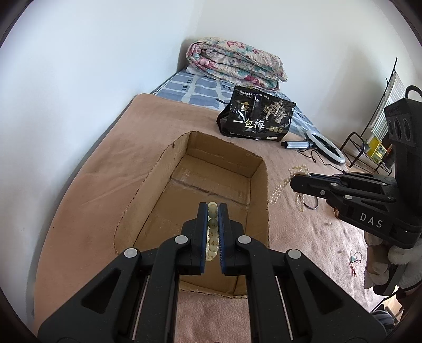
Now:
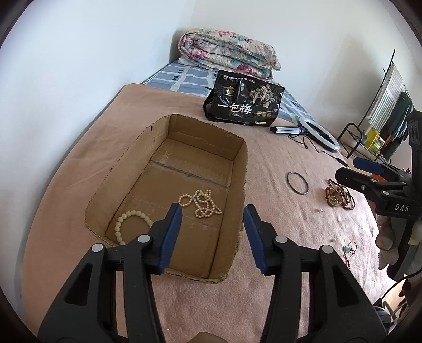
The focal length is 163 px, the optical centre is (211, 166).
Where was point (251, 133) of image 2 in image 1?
[263, 148]
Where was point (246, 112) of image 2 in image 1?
[259, 127]
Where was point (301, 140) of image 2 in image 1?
[309, 154]
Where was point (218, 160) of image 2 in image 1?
[236, 177]
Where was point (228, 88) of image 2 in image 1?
[243, 104]
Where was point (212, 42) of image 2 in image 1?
[220, 52]
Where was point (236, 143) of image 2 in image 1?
[255, 162]
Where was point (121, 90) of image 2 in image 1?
[132, 101]
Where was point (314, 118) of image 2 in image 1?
[319, 129]
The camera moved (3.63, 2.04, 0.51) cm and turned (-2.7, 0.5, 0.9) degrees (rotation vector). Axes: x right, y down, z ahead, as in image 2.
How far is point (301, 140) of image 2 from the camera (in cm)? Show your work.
Same point in image 1: (309, 154)
Lens distortion: too large to triangulate
Depth by eye ≈ 55.3 cm
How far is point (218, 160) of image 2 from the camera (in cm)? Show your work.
Same point in image 1: (236, 177)
Lens distortion: small
Without the rotation = (236, 177) rotated by (2.7, -0.5, -0.9) degrees = (235, 169)
Shift in x = 235 − 218 = 17 px
Pixels from centre = 235 − 211 = 24 px
Depth = (focal length × move right − pixels from centre × move ahead) / shift = (163 × 3.63 − 24 × 0.51) / 17 = (591.69 − 12.24) / 17 = 579.45 / 17 = 34.1 cm
